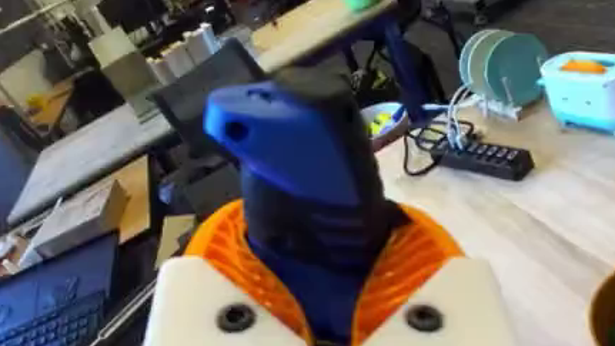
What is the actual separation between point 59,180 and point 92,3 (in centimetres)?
300.1

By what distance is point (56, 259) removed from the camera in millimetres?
1101

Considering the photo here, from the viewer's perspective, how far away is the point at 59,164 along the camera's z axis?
2530 millimetres

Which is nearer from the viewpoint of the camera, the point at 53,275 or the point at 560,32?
the point at 53,275

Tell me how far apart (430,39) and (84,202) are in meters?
2.810

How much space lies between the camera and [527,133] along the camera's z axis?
28.36 inches

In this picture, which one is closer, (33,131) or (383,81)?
(383,81)

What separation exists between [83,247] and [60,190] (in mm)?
1260

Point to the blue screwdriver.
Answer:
(296, 181)

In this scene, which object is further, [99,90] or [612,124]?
[99,90]

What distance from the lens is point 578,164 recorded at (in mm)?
630

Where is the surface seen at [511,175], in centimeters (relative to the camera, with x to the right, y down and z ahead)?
(25.9, 0.4, 65.5)

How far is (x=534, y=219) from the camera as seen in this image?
58.9 centimetres

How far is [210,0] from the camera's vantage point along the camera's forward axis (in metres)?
4.621

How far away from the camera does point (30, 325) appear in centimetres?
92.8

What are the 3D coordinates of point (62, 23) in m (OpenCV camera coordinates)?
(-2.142, -1.313, 4.609)

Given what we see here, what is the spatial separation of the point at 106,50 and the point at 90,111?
74.50 inches

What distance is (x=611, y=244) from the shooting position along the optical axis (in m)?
0.521
